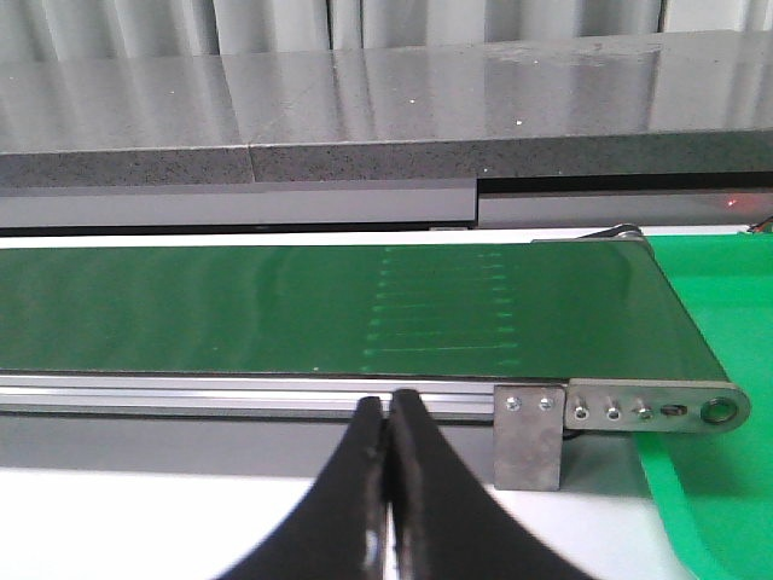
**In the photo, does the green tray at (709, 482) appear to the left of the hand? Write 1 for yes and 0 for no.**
0

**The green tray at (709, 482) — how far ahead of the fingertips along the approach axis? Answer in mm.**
156 millimeters ahead.

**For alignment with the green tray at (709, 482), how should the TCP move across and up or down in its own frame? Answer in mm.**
The gripper should go 164 millimeters right and 137 millimeters down.

